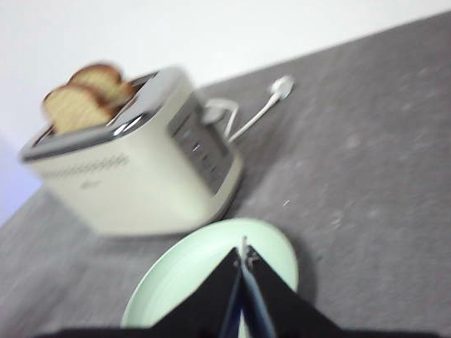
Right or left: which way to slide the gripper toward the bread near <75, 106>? From what I can see, left.
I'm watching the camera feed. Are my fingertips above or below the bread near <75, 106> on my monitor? The fingertips appear below the bread near <75, 106> in the image.
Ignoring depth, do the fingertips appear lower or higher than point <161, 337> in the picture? The fingertips are higher in the picture.
